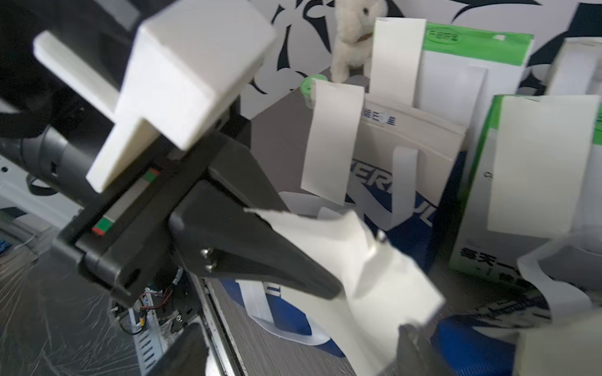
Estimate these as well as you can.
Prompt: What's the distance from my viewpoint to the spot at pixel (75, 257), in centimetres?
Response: 11.1 centimeters

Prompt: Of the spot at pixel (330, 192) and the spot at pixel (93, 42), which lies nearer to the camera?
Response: The spot at pixel (93, 42)

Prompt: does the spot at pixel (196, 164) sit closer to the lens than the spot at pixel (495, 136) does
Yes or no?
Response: Yes

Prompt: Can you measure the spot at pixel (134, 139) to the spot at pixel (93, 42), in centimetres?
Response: 2.8 centimeters

